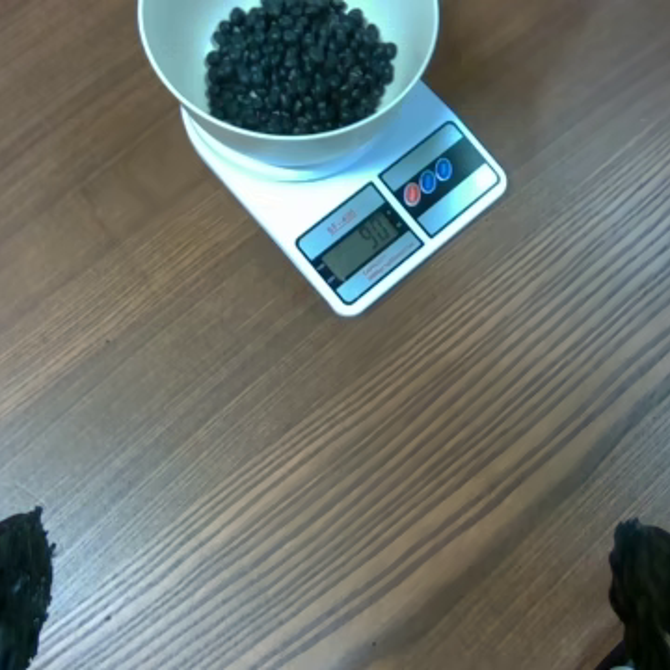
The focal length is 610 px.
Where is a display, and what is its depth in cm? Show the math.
Location: (376, 231)
Endpoints: (330, 270), (392, 220)
Size in pixels = √((392 - 330)² + (270 - 220)²) = 80 px
True size ≈ 5.4 cm
Distance = focal length × true size / size in pixels = 610 × 5.4 / 80 = 41.2 cm
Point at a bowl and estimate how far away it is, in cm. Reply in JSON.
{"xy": [324, 149], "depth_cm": 34.7}
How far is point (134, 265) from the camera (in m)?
0.404
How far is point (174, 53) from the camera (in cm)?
36.0
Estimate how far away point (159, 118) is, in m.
0.426
